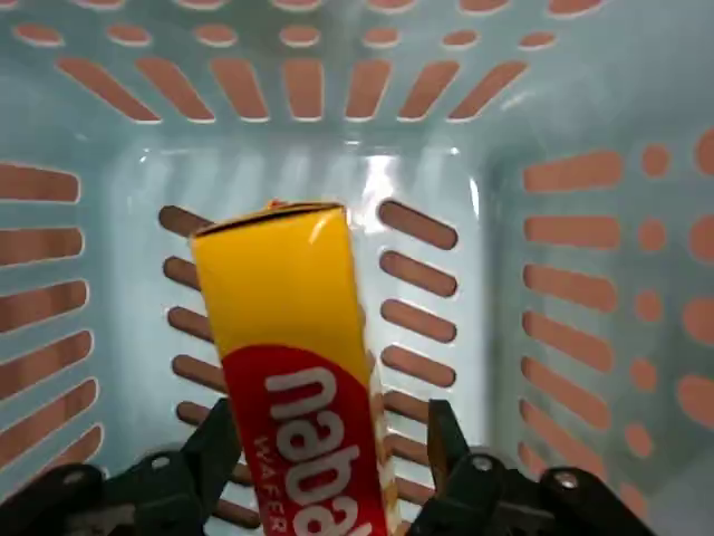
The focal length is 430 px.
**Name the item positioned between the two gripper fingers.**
a Nabati wafer box

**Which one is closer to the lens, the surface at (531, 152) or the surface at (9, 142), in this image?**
surface at (9, 142)

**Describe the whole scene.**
The camera looks down into a light blue plastic basket with slots and round holes in its sides and bottom. A yellow and red Nabati wafer box stands out in the middle, with two black gripper fingers on either side of it. A brownish surface shows through the basket's openings.

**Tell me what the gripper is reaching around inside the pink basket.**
The basket is light blue rather than pink, and the gripper's fingers are on either side of a wafer box.

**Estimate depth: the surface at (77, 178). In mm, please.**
156

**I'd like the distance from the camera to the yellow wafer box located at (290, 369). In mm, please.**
97

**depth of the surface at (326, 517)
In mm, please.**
100

